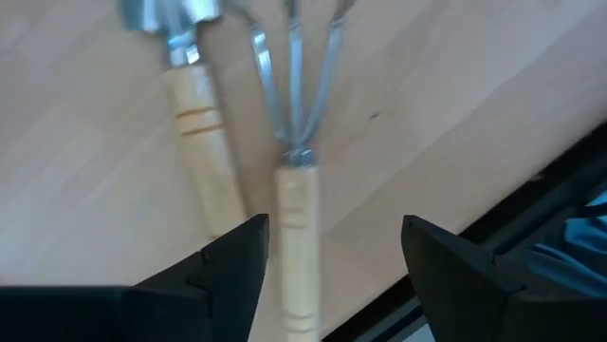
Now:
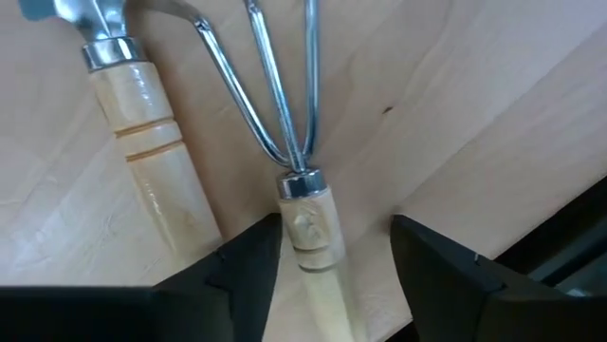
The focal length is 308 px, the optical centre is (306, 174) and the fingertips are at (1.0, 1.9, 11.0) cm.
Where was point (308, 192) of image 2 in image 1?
[301, 165]
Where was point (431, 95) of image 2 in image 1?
[406, 106]
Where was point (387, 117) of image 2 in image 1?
[373, 121]
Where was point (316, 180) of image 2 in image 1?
[309, 158]
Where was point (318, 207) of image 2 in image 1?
[306, 178]
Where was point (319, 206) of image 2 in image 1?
[306, 177]
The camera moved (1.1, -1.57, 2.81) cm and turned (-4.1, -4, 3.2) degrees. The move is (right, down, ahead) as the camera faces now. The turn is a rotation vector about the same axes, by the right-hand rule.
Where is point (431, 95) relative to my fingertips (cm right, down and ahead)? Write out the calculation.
Match in image 1: (406, 106)
Lens distortion: small
Without the rotation = (406, 106) rotated by (4.1, 4, -3.2) degrees = (428, 74)
Shift in y = 74 - 95 = -21 px
Pixels from centre = 74 - 174 = -100 px
Depth = (focal length * move down - pixels from centre * move ahead) / shift = (308 * (-1.57) - (-100) * 2.81) / (-21) = (-483.56 - (-281)) / (-21) = -202.56 / (-21) = 9.6 cm
Right of the camera = (x - centre x) * depth / focal length = (431 - 306) * 9.6 / 308 = 3.9 cm
Down from the camera = (y - centre y) * depth / focal length = (95 - 174) * 9.6 / 308 = -2.5 cm
From the fingertips = (right, down, depth) - fingertips = (3.9, -2.5, 9.6) - (1.0, 1.9, 11.0) = (2.9, -4.4, -1.4) cm
Is that point where the fingertips would close? no
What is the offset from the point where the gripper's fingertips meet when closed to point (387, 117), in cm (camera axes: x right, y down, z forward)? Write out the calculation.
Match in image 1: (373, 121)
Lens distortion: small
Without the rotation = (373, 121) rotated by (4.1, 4, -3.2) degrees = (393, 92)
Shift in y = 92 - 117 = -25 px
Pixels from centre = 92 - 174 = -82 px
Depth = (focal length * move down - pixels from centre * move ahead) / shift = (308 * (-1.57) - (-82) * 2.81) / (-25) = (-483.56 - (-230.42)) / (-25) = -253.14 / (-25) = 10.1 cm
Right of the camera = (x - centre x) * depth / focal length = (387 - 306) * 10.1 / 308 = 2.7 cm
Down from the camera = (y - centre y) * depth / focal length = (117 - 174) * 10.1 / 308 = -1.9 cm
From the fingertips = (right, down, depth) - fingertips = (2.7, -1.9, 10.1) - (1.0, 1.9, 11.0) = (1.7, -3.8, -0.9) cm
Is that point where the fingertips would close? no
